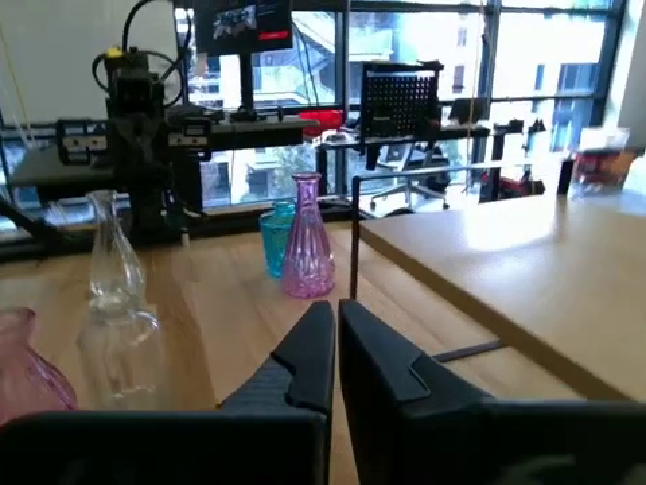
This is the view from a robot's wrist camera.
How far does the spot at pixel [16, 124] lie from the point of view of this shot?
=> 279.5 cm
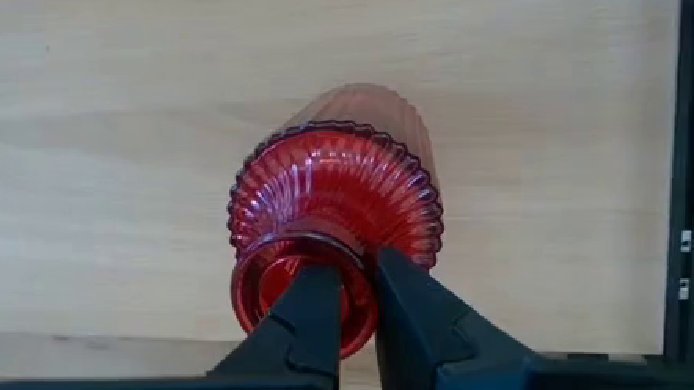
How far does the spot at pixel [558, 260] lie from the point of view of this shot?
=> 23.2 cm
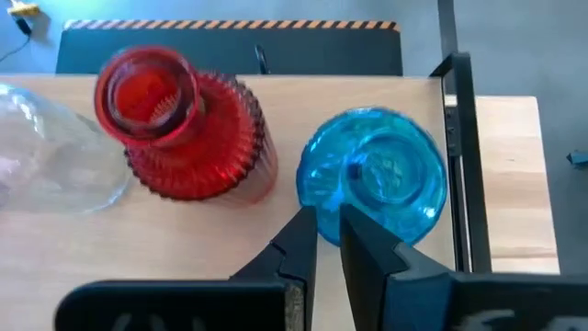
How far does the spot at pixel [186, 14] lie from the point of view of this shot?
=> 130.7 cm
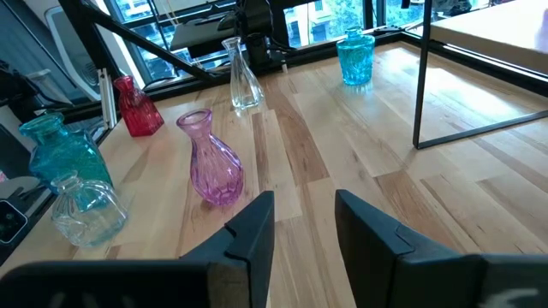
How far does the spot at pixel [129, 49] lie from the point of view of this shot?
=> 310.2 cm
